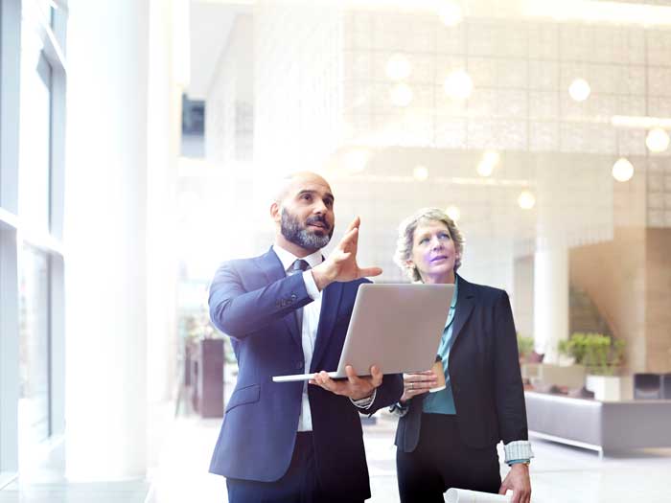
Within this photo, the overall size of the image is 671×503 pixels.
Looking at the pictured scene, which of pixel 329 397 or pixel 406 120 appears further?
pixel 406 120

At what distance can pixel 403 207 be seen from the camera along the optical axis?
37.8ft

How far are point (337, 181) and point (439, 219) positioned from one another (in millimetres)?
8468

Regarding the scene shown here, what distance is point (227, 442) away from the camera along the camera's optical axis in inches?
87.7

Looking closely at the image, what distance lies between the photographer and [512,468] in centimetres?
273

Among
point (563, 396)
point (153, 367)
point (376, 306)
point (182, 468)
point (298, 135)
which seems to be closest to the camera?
point (376, 306)

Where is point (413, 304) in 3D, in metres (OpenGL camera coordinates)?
(0.18, -0.12, -2.13)

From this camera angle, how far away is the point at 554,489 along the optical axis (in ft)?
23.3

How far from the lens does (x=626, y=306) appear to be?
1584 cm

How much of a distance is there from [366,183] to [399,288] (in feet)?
30.8

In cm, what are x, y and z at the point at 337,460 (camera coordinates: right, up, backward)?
(1, -50, -223)

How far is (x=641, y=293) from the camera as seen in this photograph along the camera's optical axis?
1572 cm

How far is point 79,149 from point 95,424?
1838 millimetres

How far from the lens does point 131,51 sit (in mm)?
6340

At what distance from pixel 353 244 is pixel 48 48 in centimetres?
712

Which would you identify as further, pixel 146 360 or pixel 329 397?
pixel 146 360

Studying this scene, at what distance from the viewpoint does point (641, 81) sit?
10703 millimetres

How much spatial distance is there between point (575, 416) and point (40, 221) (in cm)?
548

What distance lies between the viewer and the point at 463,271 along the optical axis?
1152 centimetres

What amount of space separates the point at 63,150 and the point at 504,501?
25.2ft

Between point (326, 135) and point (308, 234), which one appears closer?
point (308, 234)

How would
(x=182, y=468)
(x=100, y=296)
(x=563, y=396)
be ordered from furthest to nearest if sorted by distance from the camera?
(x=563, y=396), (x=182, y=468), (x=100, y=296)

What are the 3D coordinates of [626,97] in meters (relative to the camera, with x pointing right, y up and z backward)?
(3.38, 1.79, -10.85)
